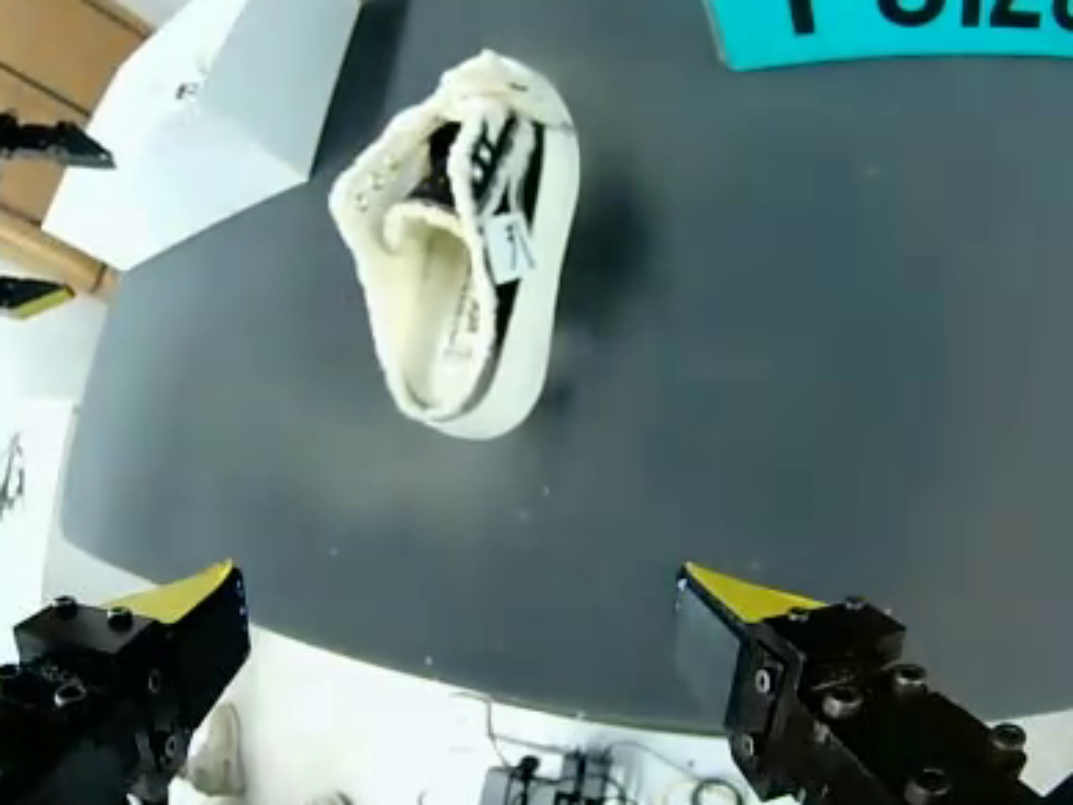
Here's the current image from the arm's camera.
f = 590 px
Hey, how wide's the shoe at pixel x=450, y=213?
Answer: 0.123 metres
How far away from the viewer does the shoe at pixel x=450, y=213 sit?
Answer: 0.293 metres
